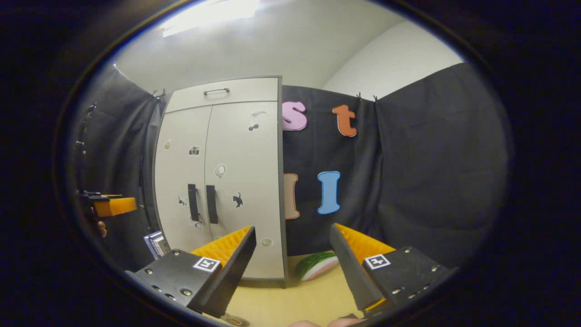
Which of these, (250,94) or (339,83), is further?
(339,83)

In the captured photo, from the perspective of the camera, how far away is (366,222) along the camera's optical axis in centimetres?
89.9

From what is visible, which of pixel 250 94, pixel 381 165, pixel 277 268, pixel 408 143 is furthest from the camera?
pixel 381 165

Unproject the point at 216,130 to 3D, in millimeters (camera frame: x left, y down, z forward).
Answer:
(263, -145, 452)

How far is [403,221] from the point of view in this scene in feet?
2.27

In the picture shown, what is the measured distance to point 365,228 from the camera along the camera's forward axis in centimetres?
89.6

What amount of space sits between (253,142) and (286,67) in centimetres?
212.5

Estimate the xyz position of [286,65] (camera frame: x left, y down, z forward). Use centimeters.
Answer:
(6.5, -176.4, 173.9)

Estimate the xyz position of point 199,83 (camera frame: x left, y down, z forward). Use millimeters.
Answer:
(421, -438, 471)

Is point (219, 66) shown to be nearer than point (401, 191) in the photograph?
No

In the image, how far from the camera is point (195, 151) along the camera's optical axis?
43.3cm

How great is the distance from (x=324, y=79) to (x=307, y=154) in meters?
2.07

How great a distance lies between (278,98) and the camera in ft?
1.66

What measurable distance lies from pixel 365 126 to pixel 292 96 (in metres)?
0.60

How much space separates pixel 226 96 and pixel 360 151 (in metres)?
0.90

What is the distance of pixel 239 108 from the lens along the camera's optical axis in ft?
1.55

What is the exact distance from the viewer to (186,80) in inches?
62.83

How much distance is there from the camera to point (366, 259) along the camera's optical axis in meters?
0.07

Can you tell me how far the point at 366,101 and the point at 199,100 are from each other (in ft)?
4.02

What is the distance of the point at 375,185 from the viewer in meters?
0.93

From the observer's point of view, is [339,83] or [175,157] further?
[339,83]

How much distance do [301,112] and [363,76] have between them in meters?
1.15

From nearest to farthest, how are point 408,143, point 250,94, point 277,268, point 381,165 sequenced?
point 277,268
point 250,94
point 408,143
point 381,165
